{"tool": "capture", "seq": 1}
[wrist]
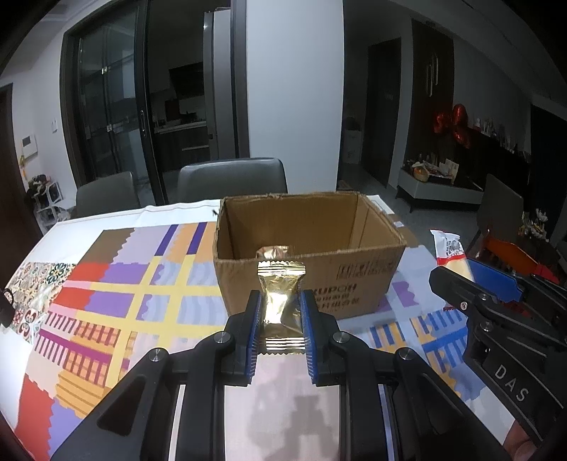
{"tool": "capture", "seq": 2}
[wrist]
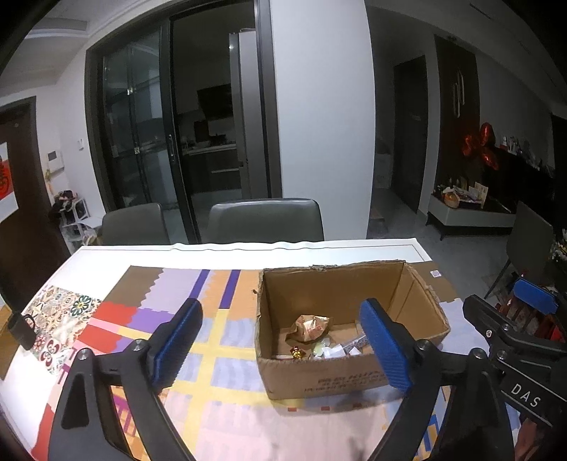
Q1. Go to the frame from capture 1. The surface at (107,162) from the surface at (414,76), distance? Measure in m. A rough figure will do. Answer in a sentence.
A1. The actual distance between the surface at (107,162) and the surface at (414,76) is close to 3.0 m.

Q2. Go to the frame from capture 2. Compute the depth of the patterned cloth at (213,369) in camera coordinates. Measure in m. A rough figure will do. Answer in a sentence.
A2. The distance from the camera to the patterned cloth at (213,369) is 0.3 m.

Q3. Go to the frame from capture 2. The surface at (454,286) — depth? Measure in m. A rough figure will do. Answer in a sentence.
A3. The camera sees the surface at (454,286) at a depth of 1.3 m.

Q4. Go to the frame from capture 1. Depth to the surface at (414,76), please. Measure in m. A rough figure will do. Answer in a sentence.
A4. The surface at (414,76) lies at roughly 1.5 m from the camera.

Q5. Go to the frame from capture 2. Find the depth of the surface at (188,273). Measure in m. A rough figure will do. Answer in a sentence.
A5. Along the camera's viewing axis, the surface at (188,273) is 0.6 m out.

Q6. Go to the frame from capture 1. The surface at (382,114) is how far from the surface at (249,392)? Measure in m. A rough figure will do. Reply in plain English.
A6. Straight-line distance, the surface at (249,392) to the surface at (382,114): 3.3 m.

